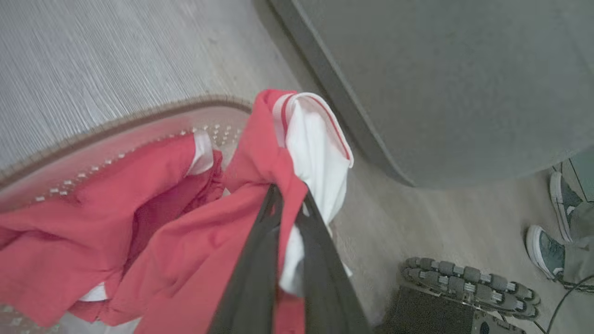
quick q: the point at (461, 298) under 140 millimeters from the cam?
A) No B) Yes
A) No

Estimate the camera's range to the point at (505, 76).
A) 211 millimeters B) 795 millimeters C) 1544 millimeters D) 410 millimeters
A) 211 millimeters

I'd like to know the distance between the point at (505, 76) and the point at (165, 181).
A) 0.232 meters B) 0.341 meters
B) 0.341 meters

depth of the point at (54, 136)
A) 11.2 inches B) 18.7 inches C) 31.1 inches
A) 11.2 inches

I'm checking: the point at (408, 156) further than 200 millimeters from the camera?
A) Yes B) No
A) Yes

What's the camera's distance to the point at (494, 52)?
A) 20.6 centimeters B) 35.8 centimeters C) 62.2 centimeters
A) 20.6 centimeters

